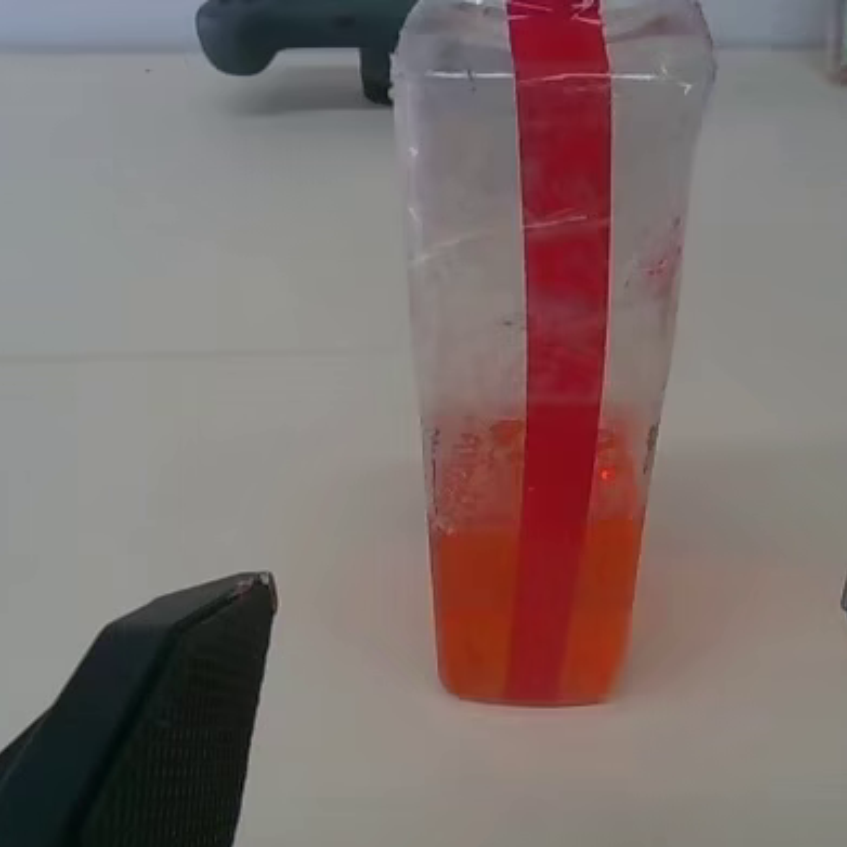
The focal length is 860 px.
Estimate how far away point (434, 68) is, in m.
0.118
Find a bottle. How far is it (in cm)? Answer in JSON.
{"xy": [549, 113], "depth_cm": 11.9}
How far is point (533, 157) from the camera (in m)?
0.122
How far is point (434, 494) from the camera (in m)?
0.156
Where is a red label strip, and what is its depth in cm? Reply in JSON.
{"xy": [553, 33], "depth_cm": 11.9}
